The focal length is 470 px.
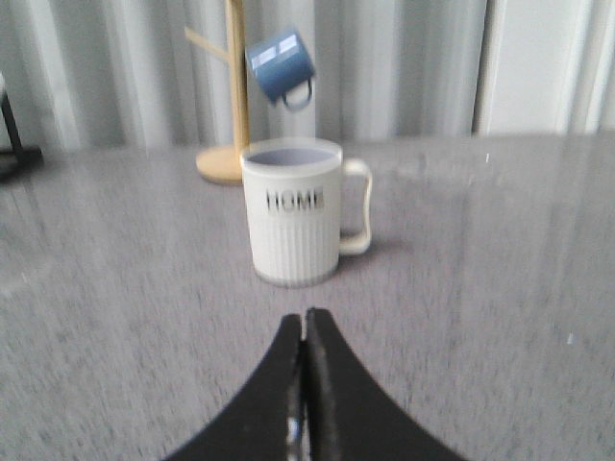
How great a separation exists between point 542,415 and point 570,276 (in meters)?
0.165

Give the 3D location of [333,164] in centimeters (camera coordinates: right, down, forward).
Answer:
(2.3, -4.2, 36.3)

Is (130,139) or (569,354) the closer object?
(569,354)

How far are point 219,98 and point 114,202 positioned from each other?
10.53 inches

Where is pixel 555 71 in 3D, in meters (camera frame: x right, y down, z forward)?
(0.385, -0.227, 0.732)

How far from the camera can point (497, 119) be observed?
766 mm

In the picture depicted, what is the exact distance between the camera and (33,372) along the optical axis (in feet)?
0.997

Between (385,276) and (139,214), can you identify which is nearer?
(385,276)

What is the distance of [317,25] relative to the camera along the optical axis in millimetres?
726

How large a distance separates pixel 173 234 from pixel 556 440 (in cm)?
36.4

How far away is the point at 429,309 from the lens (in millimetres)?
350

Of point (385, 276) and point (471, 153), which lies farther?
point (471, 153)

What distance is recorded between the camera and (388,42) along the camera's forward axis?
2.405 feet

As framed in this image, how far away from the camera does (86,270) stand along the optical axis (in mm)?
418

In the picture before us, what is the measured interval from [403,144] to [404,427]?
28.18 inches

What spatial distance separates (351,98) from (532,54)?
27.8cm

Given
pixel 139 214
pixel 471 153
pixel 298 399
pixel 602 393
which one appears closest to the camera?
pixel 298 399

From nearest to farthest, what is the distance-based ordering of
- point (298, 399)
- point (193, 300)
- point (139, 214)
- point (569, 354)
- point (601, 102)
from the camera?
point (298, 399), point (569, 354), point (193, 300), point (139, 214), point (601, 102)

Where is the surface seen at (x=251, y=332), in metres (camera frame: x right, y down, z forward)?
(-0.038, 0.080, 0.333)

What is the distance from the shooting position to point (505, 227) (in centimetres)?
47.2

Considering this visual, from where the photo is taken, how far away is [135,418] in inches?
10.52

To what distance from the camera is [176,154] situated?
741mm

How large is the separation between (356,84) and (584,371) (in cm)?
57.1
